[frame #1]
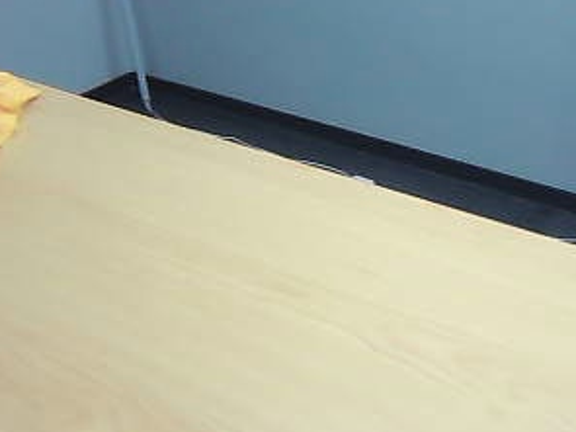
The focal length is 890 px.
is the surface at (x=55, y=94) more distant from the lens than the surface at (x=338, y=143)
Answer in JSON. {"estimate": false}
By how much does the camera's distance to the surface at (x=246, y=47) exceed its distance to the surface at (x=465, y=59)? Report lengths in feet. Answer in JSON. {"estimate_ft": 1.6}
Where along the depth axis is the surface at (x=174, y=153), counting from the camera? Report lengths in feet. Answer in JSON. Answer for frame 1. {"estimate_ft": 3.4}
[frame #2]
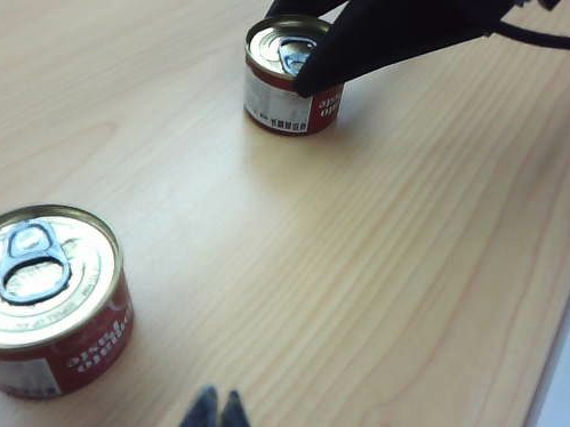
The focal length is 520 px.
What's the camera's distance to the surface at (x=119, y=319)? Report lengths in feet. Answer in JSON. {"estimate_ft": 0.6}
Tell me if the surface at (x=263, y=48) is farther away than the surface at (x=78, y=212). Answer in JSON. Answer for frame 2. {"estimate": true}
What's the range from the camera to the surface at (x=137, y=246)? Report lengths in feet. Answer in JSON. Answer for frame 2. {"estimate_ft": 0.7}
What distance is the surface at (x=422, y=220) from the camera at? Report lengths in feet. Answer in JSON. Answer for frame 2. {"estimate_ft": 0.8}
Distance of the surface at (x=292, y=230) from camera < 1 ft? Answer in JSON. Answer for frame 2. {"estimate": true}
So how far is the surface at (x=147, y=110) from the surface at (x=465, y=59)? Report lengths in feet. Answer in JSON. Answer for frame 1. {"estimate_ft": 4.0}
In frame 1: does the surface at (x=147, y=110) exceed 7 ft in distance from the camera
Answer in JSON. {"estimate": true}
